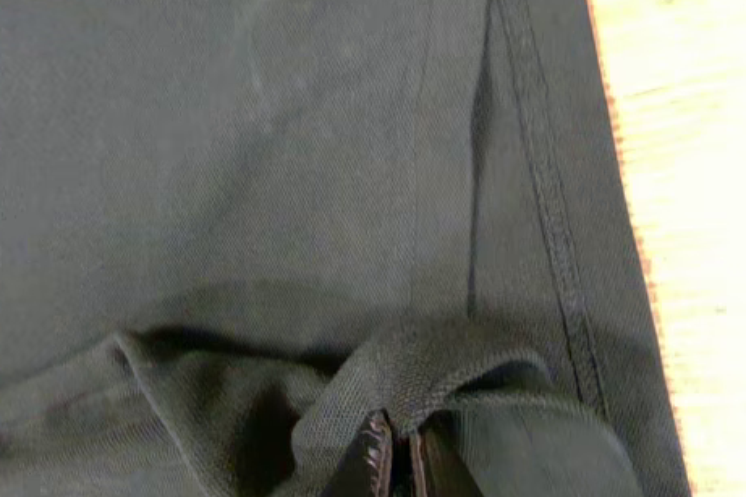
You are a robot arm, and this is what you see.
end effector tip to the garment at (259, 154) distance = 92 millimetres
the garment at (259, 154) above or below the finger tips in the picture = above
